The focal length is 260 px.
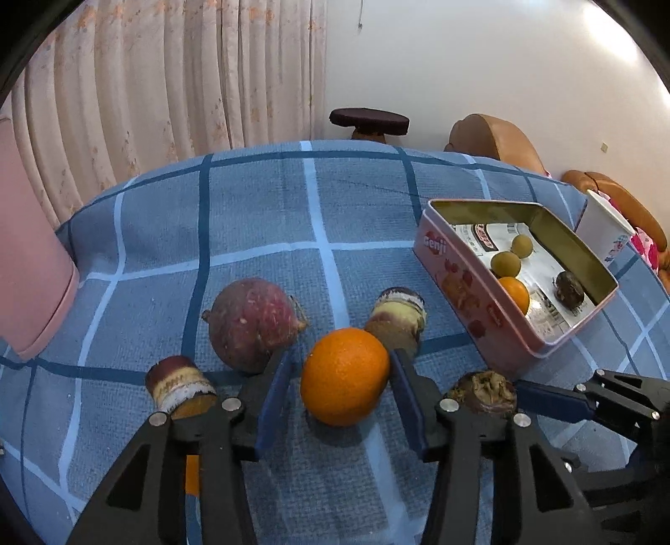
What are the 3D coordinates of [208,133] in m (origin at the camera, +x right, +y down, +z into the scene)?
(-0.608, -0.729, 0.939)

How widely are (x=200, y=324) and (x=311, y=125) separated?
7.409 ft

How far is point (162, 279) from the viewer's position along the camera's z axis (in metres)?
0.18

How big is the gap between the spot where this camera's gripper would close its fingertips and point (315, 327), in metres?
0.04

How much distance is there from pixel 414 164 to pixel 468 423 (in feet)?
0.84

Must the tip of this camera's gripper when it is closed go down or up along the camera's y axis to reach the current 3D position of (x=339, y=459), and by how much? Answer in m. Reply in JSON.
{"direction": "down", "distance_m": 0.050}

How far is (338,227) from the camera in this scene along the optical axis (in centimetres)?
23.0

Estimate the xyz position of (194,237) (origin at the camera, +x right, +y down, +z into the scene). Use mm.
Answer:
(-127, -45, 201)

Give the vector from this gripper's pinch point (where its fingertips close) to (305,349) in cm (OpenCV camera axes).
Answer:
(-1.9, 0.2, 2.0)

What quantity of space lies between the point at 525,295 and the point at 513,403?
3.53 inches

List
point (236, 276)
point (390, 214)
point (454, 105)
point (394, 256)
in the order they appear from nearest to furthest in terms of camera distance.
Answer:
point (236, 276) < point (394, 256) < point (390, 214) < point (454, 105)

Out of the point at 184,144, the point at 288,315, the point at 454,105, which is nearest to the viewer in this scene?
the point at 288,315

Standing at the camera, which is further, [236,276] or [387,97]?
[387,97]

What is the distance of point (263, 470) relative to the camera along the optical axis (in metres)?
0.10

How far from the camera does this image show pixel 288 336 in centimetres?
12.5

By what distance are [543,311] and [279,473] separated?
0.24 meters

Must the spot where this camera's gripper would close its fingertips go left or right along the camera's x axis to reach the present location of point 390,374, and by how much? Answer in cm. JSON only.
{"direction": "right", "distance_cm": 2.4}

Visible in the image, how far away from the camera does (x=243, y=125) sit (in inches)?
45.66

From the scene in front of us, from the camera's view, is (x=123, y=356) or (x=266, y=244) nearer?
(x=123, y=356)

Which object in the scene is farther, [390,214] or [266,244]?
[390,214]

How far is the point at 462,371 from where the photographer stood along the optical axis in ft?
0.47

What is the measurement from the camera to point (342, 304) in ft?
0.57

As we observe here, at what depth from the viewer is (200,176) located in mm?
208

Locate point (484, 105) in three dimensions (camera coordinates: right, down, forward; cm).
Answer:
(130.9, -163.5, 158.3)

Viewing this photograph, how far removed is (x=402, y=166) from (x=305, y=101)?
2.00 meters

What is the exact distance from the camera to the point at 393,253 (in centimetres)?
21.9

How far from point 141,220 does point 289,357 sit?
0.21m
